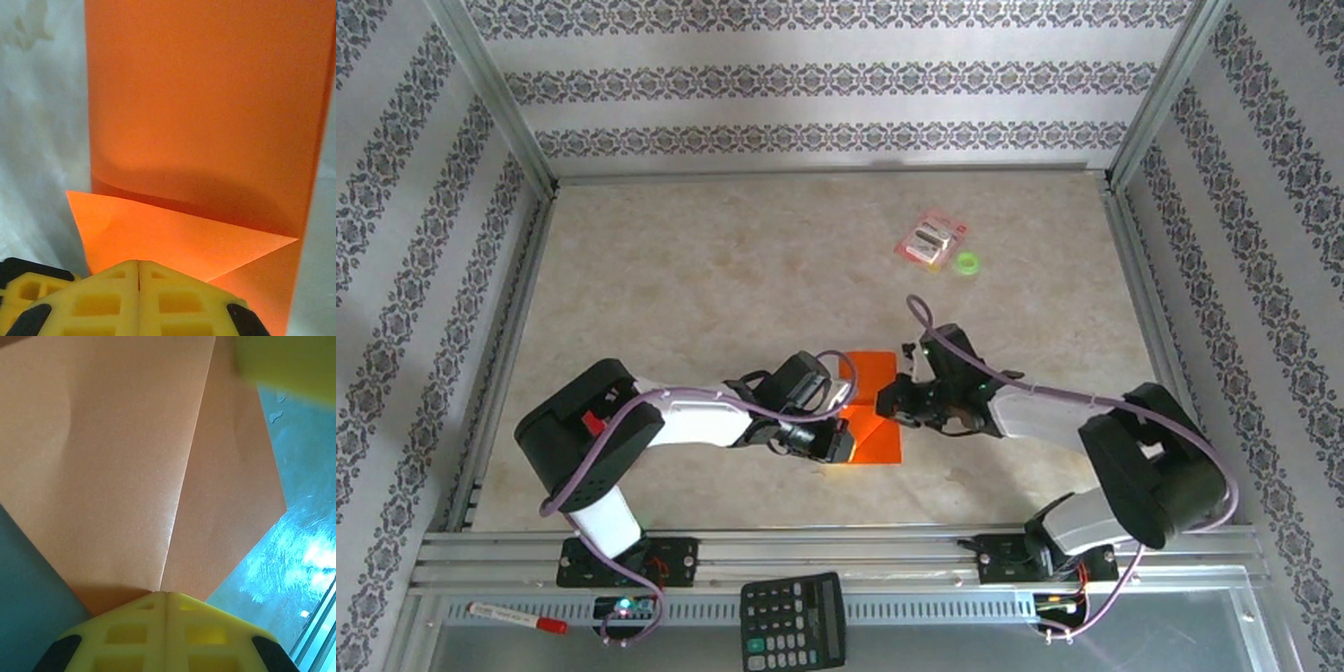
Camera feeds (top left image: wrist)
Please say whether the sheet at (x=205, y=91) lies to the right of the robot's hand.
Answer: yes
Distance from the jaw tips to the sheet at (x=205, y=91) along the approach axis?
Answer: I'd say 2.6 centimeters.
